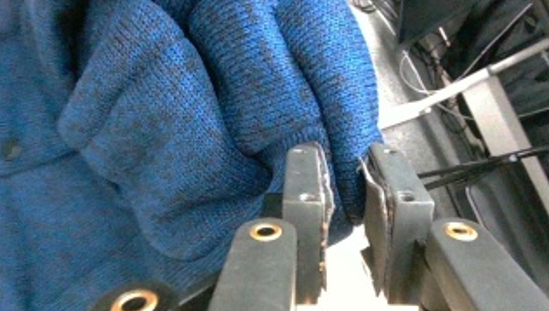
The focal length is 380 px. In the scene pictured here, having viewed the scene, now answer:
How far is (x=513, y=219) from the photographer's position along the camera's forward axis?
1001mm

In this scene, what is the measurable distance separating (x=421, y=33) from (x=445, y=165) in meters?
0.621

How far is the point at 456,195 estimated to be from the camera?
979mm

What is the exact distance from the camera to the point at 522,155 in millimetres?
895

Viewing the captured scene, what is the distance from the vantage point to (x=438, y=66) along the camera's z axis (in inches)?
76.10

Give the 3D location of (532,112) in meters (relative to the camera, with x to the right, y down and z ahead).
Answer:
(1.147, -0.193, 1.573)

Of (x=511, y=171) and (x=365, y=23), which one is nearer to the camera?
(x=511, y=171)

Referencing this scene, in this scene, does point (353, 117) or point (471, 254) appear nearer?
point (471, 254)

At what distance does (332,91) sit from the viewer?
0.110 metres

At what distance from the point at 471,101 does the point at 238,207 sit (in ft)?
5.258

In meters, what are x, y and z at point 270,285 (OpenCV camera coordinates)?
(-0.001, 0.020, 0.060)

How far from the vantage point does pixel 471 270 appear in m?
0.059

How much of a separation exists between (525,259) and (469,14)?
124.5 cm

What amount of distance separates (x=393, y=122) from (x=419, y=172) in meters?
0.247

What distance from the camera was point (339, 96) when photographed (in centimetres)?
10.9

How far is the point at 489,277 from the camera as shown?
0.189 ft

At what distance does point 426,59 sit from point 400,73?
30.7 cm

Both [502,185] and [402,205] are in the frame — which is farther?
[502,185]

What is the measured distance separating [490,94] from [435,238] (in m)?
1.586

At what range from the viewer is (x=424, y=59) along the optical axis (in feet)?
6.329

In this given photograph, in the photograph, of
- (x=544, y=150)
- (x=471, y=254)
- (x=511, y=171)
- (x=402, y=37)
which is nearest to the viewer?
(x=471, y=254)

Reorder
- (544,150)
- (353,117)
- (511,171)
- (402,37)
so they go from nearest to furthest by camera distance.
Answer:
1. (353,117)
2. (544,150)
3. (511,171)
4. (402,37)

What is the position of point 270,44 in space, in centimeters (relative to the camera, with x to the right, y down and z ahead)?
(-0.1, -3.1, 10.7)
